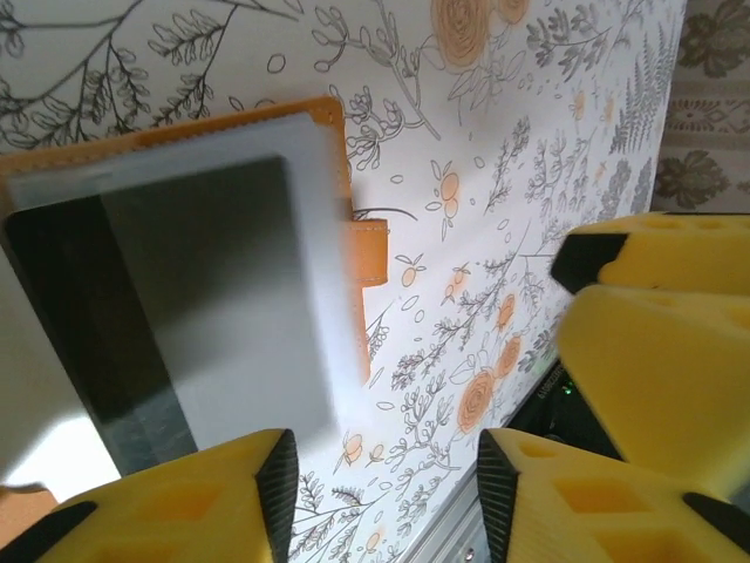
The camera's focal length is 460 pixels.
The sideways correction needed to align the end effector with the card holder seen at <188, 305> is 0.044 m to the left.
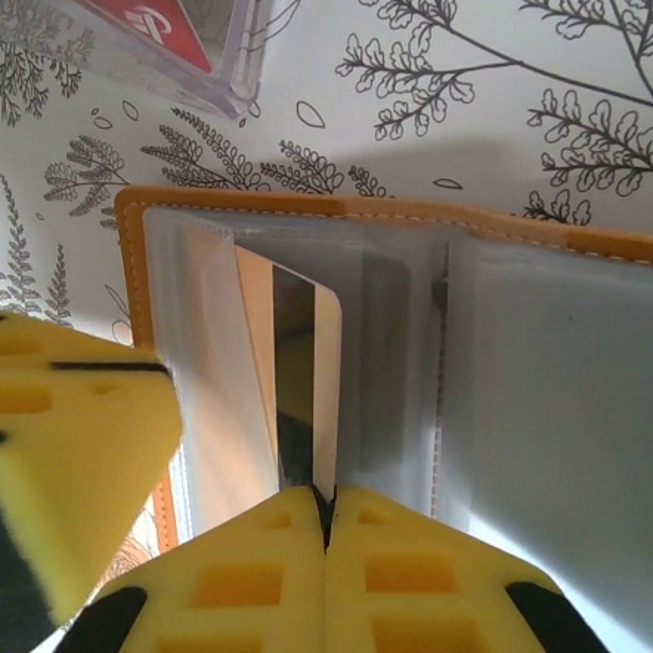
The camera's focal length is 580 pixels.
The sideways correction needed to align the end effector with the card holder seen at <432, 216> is 0.019 m to the right.
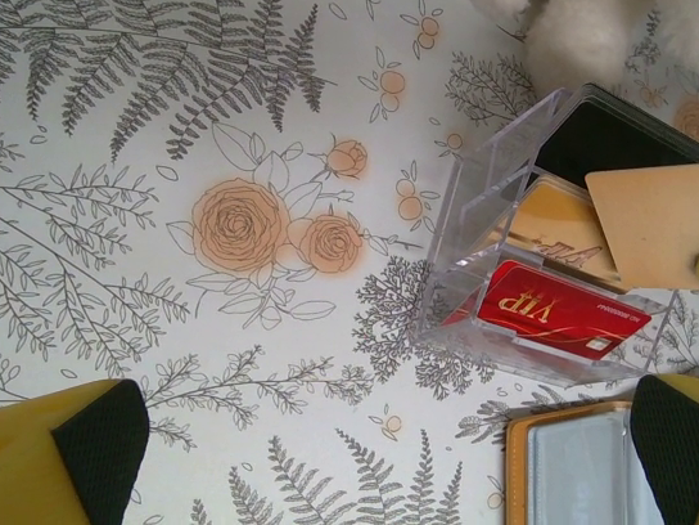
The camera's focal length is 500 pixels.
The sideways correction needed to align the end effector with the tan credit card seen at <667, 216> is 0.106 m to the right.
